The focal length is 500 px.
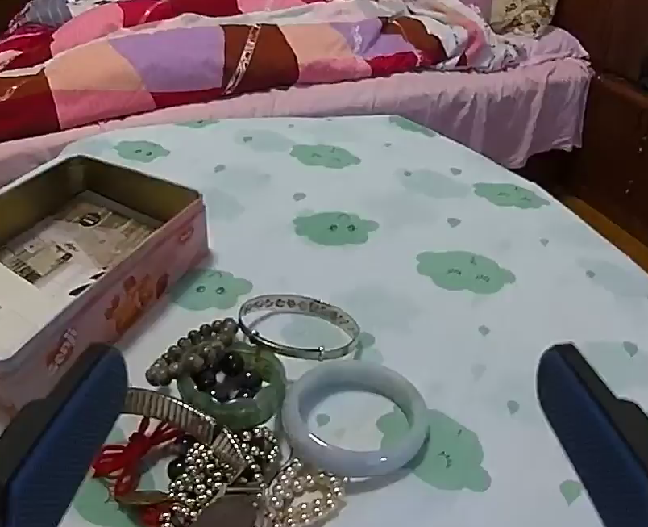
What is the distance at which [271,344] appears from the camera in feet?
0.881

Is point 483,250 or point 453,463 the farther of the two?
point 483,250

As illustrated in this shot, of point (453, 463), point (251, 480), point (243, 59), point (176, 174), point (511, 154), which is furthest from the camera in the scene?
point (511, 154)

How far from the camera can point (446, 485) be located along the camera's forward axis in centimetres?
21.5

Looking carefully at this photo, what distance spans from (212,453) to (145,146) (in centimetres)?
37.5

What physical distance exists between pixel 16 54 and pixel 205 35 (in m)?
0.638

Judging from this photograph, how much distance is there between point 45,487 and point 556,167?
1.794 metres

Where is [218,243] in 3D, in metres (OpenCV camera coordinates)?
(-0.081, -0.015, 0.375)

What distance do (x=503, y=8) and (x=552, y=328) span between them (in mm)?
1617

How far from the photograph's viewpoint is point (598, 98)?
4.572 ft

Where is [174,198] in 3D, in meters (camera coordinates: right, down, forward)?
(-0.114, -0.047, 0.362)

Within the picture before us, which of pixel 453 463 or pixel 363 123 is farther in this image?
pixel 363 123

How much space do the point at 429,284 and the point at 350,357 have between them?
0.087 m

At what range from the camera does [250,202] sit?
0.420 metres

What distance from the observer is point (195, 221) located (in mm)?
340

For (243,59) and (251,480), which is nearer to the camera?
(251,480)

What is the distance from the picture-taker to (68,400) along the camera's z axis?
0.082m

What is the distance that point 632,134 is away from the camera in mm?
1315

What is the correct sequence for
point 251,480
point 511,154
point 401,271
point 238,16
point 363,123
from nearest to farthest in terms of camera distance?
1. point 251,480
2. point 401,271
3. point 363,123
4. point 238,16
5. point 511,154

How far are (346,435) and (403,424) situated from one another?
3.0cm

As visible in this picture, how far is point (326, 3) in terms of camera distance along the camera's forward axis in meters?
1.319

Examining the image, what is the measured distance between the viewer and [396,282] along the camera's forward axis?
0.341 m

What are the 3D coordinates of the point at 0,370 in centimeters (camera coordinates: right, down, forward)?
(-16.0, 5.8, 20.4)
